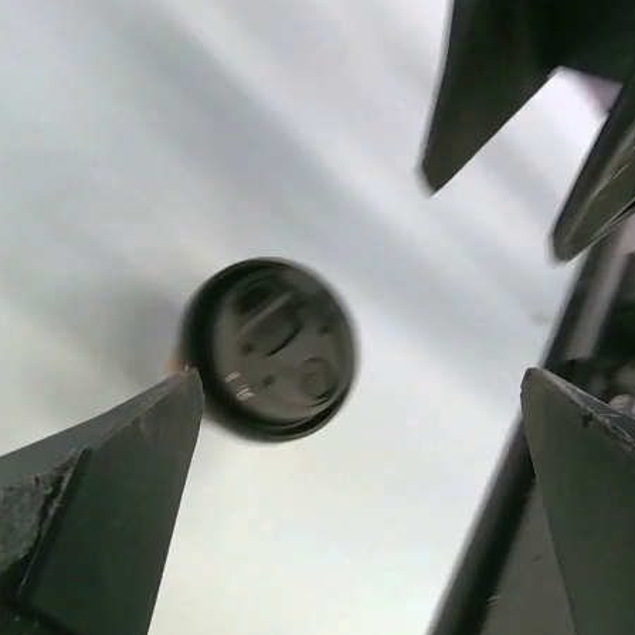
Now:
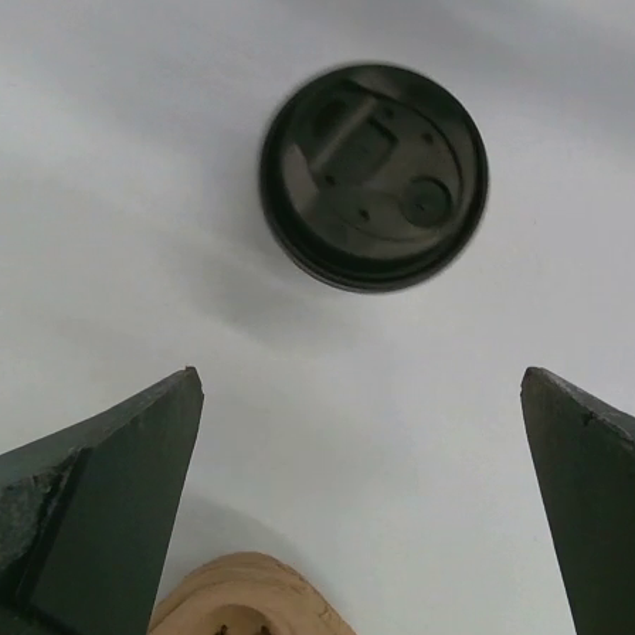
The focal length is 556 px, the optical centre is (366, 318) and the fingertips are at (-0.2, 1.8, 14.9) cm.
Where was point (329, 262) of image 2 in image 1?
[232, 414]
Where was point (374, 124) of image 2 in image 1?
[286, 311]
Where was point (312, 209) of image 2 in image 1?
[229, 369]
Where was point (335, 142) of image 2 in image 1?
[256, 320]
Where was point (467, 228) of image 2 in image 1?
[335, 404]
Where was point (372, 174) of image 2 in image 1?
[278, 350]
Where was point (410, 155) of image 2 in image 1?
[309, 341]
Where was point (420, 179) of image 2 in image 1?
[315, 360]
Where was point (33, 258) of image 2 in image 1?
out of view
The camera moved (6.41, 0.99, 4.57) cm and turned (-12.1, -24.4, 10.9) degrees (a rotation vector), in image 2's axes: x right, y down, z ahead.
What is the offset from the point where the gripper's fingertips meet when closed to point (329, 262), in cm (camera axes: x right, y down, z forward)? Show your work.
Same point in image 1: (232, 414)
Lens distortion: small
Corrected for the turn = (232, 414) rotated by (12.1, 24.4, -10.9) degrees = (481, 295)
Shift in x = 481 − 329 = 152 px
Pixels from centre = 481 − 366 = 115 px
Depth = (focal length × move right − pixels from centre × move ahead) / shift = (556 × 6.41 − 115 × 4.57) / 152 = (3563.96 − 525.55) / 152 = 3038.41 / 152 = 20.0 cm
Right of the camera = (x − centre x) × depth / focal length = (329 − 366) × 20.0 / 556 = -1.3 cm
Down from the camera = (y − centre y) × depth / focal length = (262 − 318) × 20.0 / 556 = -2.0 cm
From the fingertips = (right, down, depth) − fingertips = (-1.3, -2.0, 20.0) − (-0.2, 1.8, 14.9) = (-1.1, -3.8, 5.1) cm
If I closed now, would that point be between the fingertips? no
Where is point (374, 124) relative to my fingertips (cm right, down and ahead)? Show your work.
Same point in image 1: (286, 311)
Lens distortion: small
Corrected for the turn = (286, 311) rotated by (12.1, 24.4, -10.9) degrees = (516, 181)
Shift in x = 516 − 374 = 142 px
Pixels from centre = 516 − 366 = 150 px
Depth = (focal length × move right − pixels from centre × move ahead) / shift = (556 × 6.41 − 150 × 4.57) / 142 = (3563.96 − 685.5) / 142 = 2878.46 / 142 = 20.3 cm
Right of the camera = (x − centre x) × depth / focal length = (374 − 366) × 20.3 / 556 = 0.3 cm
Down from the camera = (y − centre y) × depth / focal length = (124 − 318) × 20.3 / 556 = -7.1 cm
From the fingertips = (right, down, depth) − fingertips = (0.3, -7.1, 20.3) − (-0.2, 1.8, 14.9) = (0.5, -8.9, 5.4) cm
If I closed now, would that point be between the fingertips? no
